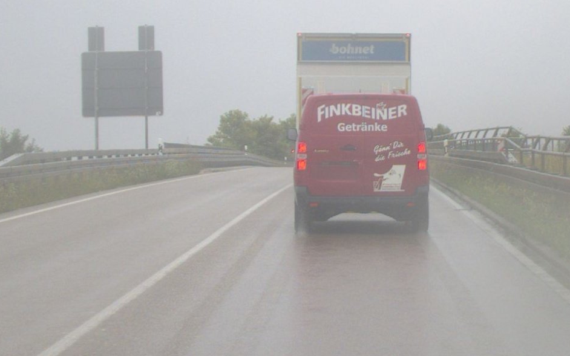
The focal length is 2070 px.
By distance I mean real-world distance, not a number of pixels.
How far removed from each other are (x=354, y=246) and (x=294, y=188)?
110 inches

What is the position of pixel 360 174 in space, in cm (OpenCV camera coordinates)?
(99, -4, 2730)

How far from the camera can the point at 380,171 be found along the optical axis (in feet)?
89.5

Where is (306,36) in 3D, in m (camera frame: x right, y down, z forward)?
(0.46, -3.08, 45.36)

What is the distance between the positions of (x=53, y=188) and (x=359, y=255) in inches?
524

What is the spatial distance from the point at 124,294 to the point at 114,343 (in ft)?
14.4

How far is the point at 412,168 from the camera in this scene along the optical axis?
89.6ft

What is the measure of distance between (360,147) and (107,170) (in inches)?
956

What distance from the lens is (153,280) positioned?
64.1 ft

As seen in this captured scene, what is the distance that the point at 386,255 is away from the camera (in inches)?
1076

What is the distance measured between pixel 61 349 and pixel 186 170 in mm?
51163

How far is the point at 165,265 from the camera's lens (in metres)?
21.3

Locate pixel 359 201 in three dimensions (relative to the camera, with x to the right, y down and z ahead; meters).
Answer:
(0.98, 0.30, 27.22)

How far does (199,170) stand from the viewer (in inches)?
2692

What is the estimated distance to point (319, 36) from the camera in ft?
149

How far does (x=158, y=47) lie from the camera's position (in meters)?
77.1

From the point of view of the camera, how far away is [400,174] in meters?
27.3
